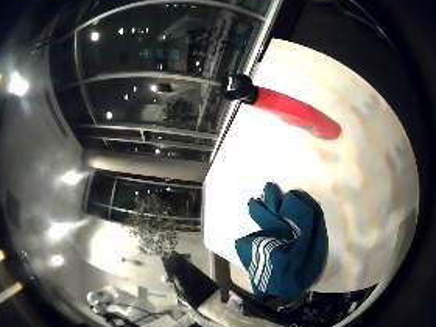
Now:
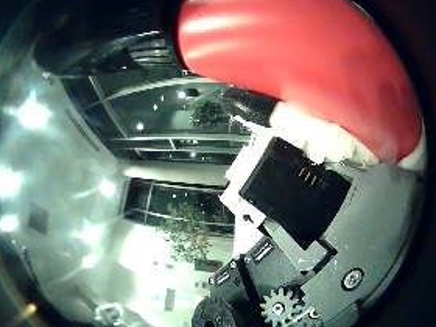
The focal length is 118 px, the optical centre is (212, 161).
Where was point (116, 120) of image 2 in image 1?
[88, 105]
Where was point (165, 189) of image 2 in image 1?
[130, 182]
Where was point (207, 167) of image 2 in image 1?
[171, 162]
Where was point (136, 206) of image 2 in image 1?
[99, 200]
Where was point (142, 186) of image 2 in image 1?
[106, 178]
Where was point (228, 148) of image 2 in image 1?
[195, 144]
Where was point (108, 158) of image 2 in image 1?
[74, 145]
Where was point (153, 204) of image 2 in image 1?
[117, 199]
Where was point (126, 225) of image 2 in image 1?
[90, 220]
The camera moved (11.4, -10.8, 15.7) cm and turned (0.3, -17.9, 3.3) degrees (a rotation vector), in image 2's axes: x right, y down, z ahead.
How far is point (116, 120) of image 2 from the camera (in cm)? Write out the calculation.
Match in image 1: (88, 105)
Lens distortion: too large to triangulate
Estimated depth ≈ 227.0 cm
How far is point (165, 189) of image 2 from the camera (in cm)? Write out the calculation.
Match in image 1: (130, 182)
Lens distortion: too large to triangulate
Estimated depth ≈ 425.5 cm
